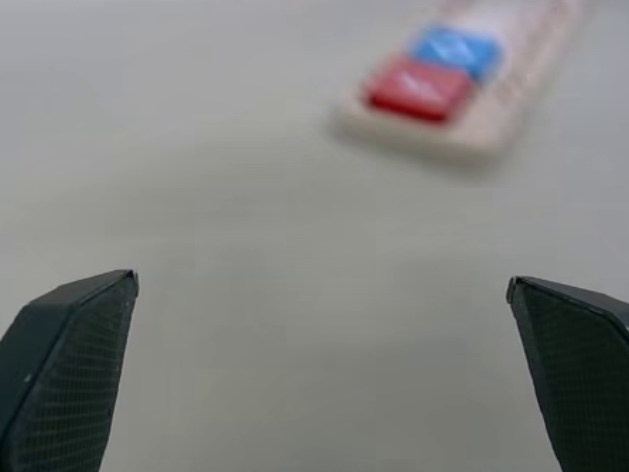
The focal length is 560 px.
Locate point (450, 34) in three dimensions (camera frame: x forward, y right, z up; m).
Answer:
(0.229, 0.054, 0.081)

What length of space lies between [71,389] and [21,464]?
0.013 m

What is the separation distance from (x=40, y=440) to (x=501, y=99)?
0.189 m

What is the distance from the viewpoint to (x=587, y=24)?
0.269m

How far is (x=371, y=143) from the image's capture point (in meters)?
0.210

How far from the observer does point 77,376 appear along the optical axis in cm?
7.1

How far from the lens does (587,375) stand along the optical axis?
79mm

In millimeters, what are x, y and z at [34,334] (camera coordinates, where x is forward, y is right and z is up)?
(67, -35, -12)

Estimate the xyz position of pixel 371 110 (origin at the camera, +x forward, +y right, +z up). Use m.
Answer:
(0.203, 0.020, 0.045)

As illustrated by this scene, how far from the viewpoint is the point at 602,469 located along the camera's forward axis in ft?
0.243

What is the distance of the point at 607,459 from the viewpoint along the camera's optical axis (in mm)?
74

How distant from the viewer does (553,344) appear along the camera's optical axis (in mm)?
89

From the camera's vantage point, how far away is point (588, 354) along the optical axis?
0.078 metres

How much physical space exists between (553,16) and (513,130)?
0.078 meters

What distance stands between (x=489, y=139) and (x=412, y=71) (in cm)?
4.1

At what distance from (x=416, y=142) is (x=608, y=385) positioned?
132 mm

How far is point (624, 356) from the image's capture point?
7.1cm

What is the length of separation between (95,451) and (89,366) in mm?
13
